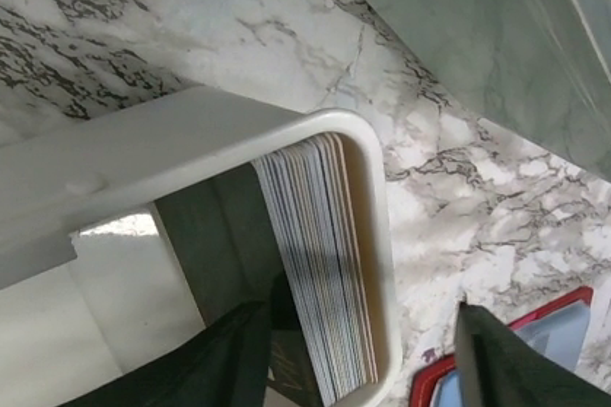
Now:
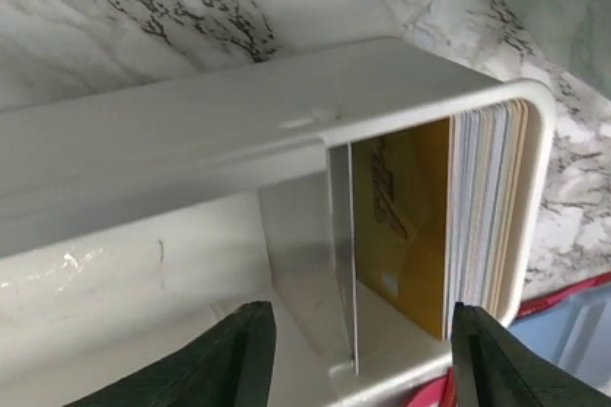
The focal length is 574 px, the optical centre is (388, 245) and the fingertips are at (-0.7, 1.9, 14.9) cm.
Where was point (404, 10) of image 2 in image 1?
[325, 74]
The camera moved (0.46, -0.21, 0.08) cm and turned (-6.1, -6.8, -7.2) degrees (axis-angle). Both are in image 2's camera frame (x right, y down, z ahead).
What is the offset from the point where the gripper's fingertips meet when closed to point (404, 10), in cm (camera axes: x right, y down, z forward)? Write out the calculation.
In image 1: (325, 74)
Lens distortion: small
Without the rotation = (325, 74) rotated by (6.1, 6.8, 7.2) degrees = (419, 3)
Disparity in x = 419 - 404 = 15 px
Pixels from centre = 419 - 388 = 31 px
Depth = (focal length × move right - pixels from centre × move ahead) / disparity = (574 × 0.46 - 31 × 0.08) / 15 = (264.04 - 2.48) / 15 = 261.56 / 15 = 17.4 cm
Right of the camera = (x - centre x) × depth / focal length = (404 - 388) × 17.4 / 574 = 0.5 cm
Down from the camera = (y - centre y) × depth / focal length = (10 - 245) × 17.4 / 574 = -7.1 cm
Offset = (right, down, depth) - fingertips = (0.5, -7.1, 17.4) - (-0.7, 1.9, 14.9) = (1.2, -9.0, 2.5) cm
Between the fingers? no
